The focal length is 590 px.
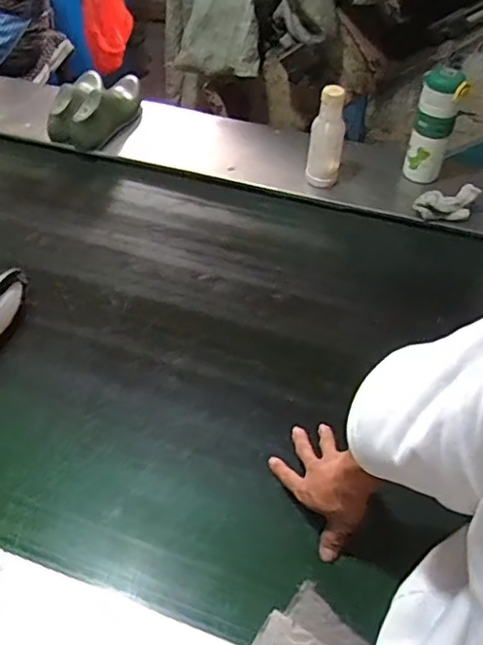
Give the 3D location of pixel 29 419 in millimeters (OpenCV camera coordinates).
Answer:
(-316, 142, 899)

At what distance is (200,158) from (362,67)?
0.521 metres

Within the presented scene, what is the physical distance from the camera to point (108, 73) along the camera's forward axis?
92.81 inches

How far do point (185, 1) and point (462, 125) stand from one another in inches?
34.37

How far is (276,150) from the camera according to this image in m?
1.248

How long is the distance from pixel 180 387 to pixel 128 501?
0.182 m

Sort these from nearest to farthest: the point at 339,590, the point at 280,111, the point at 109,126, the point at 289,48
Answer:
the point at 339,590 → the point at 109,126 → the point at 289,48 → the point at 280,111

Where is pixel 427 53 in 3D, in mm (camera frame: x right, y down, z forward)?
(444, -644, 1368)

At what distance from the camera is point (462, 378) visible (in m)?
0.318

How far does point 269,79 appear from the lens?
1502 mm

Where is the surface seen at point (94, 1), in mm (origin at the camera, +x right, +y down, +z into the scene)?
(-573, -1252, 2183)

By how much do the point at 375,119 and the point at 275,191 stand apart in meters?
0.433

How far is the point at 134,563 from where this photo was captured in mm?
774

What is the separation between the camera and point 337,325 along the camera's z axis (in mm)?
1043

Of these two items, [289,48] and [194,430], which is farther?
[289,48]

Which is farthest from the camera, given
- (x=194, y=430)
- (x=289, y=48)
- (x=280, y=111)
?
(x=280, y=111)

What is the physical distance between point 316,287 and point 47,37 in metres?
1.327

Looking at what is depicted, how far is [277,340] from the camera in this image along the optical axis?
99.8 cm

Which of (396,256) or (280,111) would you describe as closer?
(396,256)

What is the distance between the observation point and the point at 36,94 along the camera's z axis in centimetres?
148.0

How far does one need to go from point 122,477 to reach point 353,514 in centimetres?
31.9

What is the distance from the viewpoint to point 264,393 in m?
0.944
